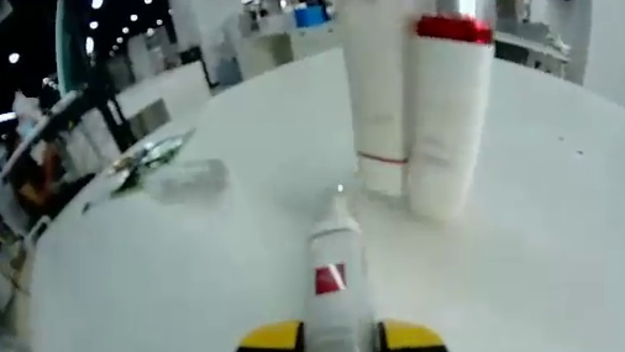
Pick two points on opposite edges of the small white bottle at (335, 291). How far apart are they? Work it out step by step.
True span ≈ 2.5 cm
Endpoints: (310, 291), (368, 291)
Apparent span = 368 − 310 = 58 px
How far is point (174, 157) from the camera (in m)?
0.300
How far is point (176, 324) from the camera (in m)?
0.127
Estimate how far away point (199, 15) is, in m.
2.808
